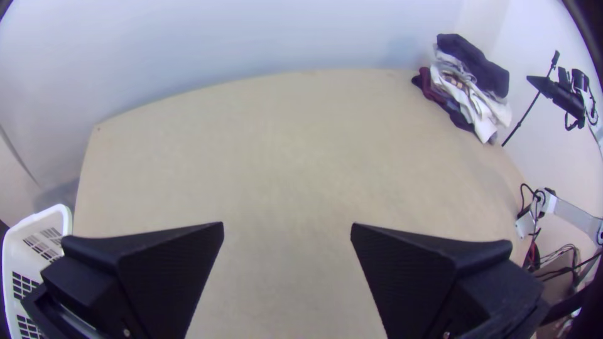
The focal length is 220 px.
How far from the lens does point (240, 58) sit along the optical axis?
49.0 cm

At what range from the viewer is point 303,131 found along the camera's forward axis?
0.41 m

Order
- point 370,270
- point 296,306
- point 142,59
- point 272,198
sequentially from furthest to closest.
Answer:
point 142,59, point 272,198, point 296,306, point 370,270

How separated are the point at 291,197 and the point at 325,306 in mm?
165

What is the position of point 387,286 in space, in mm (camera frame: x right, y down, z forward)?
(40, 45, 71)

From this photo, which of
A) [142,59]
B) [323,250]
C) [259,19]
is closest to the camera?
[323,250]

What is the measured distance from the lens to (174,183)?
0.32m

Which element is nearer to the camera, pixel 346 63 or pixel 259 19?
pixel 259 19

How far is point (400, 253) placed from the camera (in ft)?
0.22

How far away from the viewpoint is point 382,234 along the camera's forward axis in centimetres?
7.9

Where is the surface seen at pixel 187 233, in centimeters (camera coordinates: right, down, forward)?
(-3.7, 2.2, 7.3)

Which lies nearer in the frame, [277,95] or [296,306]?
[296,306]

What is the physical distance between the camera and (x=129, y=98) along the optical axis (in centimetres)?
41.6

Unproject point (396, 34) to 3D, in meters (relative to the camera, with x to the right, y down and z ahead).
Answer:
(0.404, -0.512, 0.603)

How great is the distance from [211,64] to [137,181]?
1.088 ft

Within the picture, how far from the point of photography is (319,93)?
0.49 m

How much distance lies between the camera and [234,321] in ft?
0.70

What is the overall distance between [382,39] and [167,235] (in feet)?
2.70

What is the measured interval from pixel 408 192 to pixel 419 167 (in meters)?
0.08

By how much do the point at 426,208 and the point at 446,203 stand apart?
0.211 feet

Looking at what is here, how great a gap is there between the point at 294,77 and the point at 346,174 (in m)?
0.32

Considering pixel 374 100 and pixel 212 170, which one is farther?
pixel 374 100

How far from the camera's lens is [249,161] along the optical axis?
356 millimetres
